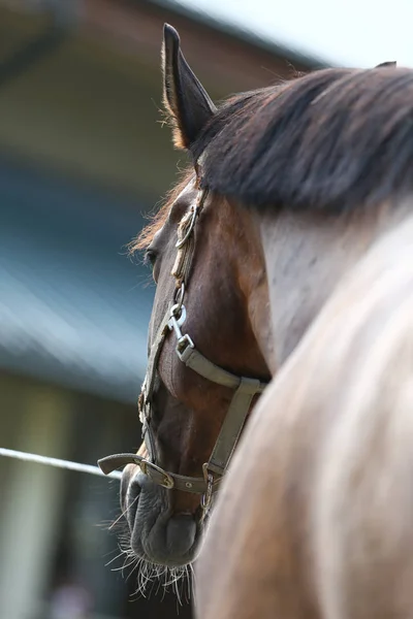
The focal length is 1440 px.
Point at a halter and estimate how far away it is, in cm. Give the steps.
Pixel: (200, 368)
Edges: (200, 189), (203, 514)
Span in the image = √((203 − 200)² + (514 − 189)²) = 325 px
Physical span ≈ 47.0 cm
Depth = focal length × physical span ÷ span in the image = 1440 × 47.0 ÷ 325 = 208.2 cm
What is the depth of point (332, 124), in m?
1.70
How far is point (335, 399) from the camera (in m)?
1.40
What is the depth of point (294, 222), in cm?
172.0
